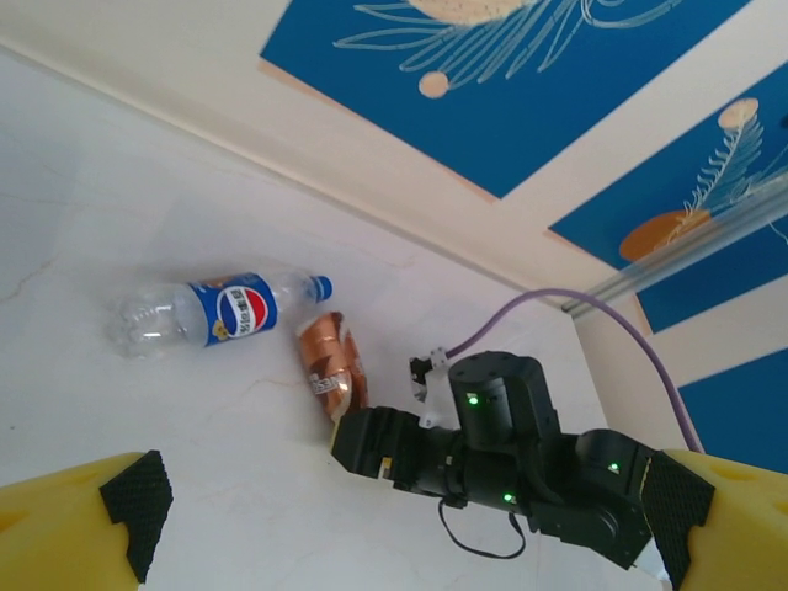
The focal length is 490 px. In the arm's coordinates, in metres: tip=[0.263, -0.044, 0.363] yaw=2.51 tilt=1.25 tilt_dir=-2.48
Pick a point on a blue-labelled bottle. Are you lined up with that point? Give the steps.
Blue-labelled bottle: pixel (228, 310)
Spot straight below the gripper: below the picture
Error right in the picture: about 0.034 m
Error up in the picture: about 0.239 m
Picture right, in the arm's axes = (cos(yaw), sin(yaw)) = (cos(2.51), sin(2.51)) = (-0.807, 0.590)
Picture up, in the arm's axes = (-sin(yaw), cos(yaw)) = (-0.590, -0.807)
Move = error right * picture right + error up * picture up = 0.034 * (-0.807, 0.590) + 0.239 * (-0.590, -0.807) = (-0.168, -0.173) m
Goal = tip + move = (0.263, -0.044) + (-0.168, -0.173) = (0.095, -0.217) m
Length of the move = sqrt((-0.168)^2 + (-0.173)^2) = 0.241 m
Lined up (within 0.02 m)? 0.241 >= 0.02, so no
